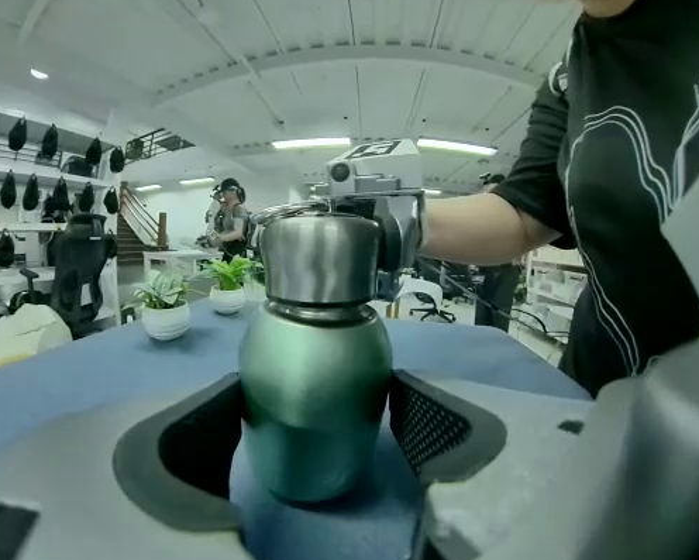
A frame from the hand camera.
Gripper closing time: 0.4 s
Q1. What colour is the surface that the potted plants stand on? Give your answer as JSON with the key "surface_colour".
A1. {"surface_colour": "blue"}

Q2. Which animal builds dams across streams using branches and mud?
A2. The beaver

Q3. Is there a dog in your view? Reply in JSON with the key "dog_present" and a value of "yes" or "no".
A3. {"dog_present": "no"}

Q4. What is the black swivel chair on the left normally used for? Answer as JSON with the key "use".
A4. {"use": "sitting on"}

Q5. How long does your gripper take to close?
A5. My gripper takes 0.4 s to close.

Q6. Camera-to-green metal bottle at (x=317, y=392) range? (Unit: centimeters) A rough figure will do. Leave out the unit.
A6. 8

